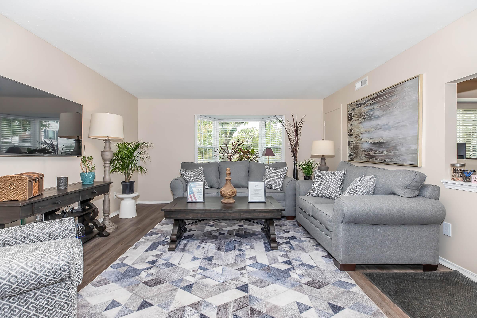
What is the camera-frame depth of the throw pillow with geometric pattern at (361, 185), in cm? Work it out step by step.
Opposite edges: (342, 193), (373, 193)
Real size across the view ≈ 35.2 cm
Apparent size = 373 - 342 = 31 px
Focal length ≈ 230 px
Distance = focal length * real size / apparent size = 230 * 35.2 / 31 = 261.2 cm
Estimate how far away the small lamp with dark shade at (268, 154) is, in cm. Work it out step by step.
Opposite edges: (261, 156), (271, 148)
Real size across the view ≈ 28.9 cm
Apparent size = sqrt((271 - 261)^2 + (156 - 148)^2) = 13 px
Distance = focal length * real size / apparent size = 230 * 28.9 / 13 = 511.3 cm
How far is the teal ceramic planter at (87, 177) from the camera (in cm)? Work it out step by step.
Opposite edges: (80, 175), (95, 175)
Real size across the view ≈ 19.8 cm
Apparent size = 95 - 80 = 15 px
Distance = focal length * real size / apparent size = 230 * 19.8 / 15 = 303.6 cm
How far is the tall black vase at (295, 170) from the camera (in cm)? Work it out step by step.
Opposite edges: (295, 160), (296, 179)
Real size across the view ≈ 43.0 cm
Apparent size = sqrt((296 - 295)^2 + (179 - 160)^2) = 19 px
Distance = focal length * real size / apparent size = 230 * 43.0 / 19 = 520.5 cm
